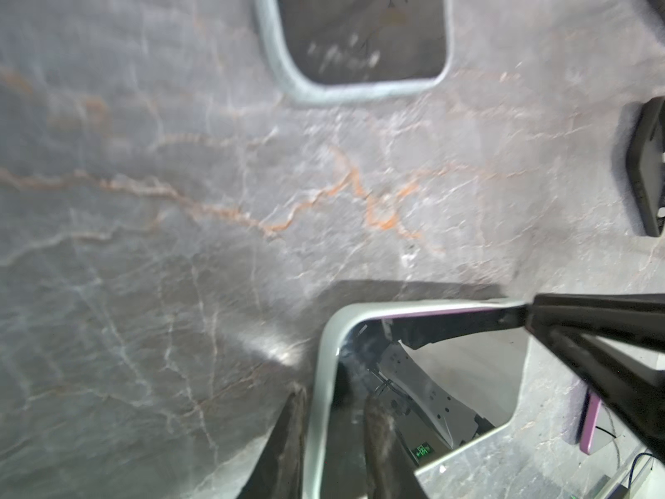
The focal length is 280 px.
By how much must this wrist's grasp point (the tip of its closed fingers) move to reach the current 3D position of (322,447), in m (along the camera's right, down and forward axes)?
(-0.004, 0.015, 0.004)

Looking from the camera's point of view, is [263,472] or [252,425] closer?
[263,472]

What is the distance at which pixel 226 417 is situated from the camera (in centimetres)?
9.1

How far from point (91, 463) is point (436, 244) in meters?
0.138

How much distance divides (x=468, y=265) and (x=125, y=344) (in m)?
0.148

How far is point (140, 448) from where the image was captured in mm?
79

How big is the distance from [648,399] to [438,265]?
0.114 metres

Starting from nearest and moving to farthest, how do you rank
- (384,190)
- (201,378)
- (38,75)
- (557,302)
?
(38,75), (201,378), (384,190), (557,302)

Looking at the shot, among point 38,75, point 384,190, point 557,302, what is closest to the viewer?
point 38,75

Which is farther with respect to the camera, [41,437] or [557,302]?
[557,302]

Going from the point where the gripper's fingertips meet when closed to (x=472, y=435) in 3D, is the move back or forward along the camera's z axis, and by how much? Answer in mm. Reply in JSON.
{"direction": "forward", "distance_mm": 59}

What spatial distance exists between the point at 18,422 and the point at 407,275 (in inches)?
4.91

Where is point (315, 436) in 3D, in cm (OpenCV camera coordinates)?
(-0.6, 6.1, 9.9)

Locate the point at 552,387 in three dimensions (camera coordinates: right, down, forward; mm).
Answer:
(181, 106, 228)

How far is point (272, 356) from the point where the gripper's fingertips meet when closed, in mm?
26

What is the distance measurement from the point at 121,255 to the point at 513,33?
198mm

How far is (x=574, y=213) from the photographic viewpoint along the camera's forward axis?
0.211 metres

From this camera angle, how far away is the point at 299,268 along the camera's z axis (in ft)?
0.320

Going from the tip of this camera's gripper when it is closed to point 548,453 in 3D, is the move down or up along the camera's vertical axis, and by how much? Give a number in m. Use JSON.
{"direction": "down", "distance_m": 0.116}

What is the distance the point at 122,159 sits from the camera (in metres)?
0.069

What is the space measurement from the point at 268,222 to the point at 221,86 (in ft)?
0.125

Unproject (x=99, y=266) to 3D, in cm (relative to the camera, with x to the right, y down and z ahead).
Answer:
(-5.8, 0.4, 7.0)

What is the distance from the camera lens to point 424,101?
118 millimetres

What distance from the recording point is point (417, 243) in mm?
126

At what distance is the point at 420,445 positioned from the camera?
0.431 ft

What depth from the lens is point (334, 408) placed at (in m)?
0.099

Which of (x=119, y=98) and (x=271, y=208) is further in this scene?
(x=271, y=208)
